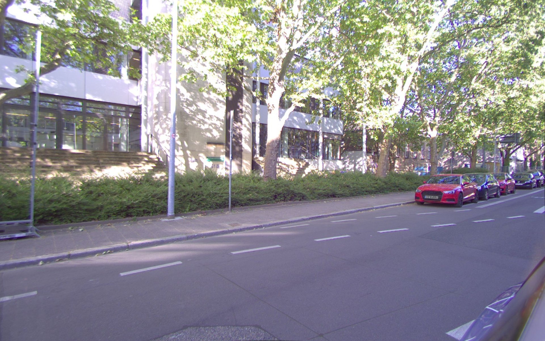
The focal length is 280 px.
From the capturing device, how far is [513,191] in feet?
66.9

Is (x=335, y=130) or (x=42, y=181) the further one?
(x=335, y=130)

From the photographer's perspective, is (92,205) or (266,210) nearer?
(92,205)

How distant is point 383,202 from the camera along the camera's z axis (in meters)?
12.6

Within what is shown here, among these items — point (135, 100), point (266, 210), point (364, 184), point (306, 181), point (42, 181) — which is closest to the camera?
point (42, 181)

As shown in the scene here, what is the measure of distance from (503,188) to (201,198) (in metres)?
19.8

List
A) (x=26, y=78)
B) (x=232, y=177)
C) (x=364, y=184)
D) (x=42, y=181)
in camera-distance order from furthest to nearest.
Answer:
(x=364, y=184)
(x=232, y=177)
(x=42, y=181)
(x=26, y=78)

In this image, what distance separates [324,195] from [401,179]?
765cm

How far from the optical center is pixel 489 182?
50.7 feet

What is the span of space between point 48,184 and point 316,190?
947cm

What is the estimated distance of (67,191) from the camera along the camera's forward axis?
23.1ft

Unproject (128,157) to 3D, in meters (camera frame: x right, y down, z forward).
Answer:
(-7.43, -0.47, 14.92)

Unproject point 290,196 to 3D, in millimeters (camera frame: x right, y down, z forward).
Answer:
(901, 1175, 11653)

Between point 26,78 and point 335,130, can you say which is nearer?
point 26,78

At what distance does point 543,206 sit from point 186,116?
17646mm

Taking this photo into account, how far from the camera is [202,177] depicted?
10155mm

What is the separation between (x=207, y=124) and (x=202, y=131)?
1.86 feet

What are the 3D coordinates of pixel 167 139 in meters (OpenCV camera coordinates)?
(-5.97, -1.58, 16.51)

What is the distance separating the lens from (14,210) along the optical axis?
612cm

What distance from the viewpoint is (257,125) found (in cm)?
2146

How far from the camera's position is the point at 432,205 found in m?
12.4

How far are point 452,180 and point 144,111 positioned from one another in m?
16.2

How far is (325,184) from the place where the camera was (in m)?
13.4
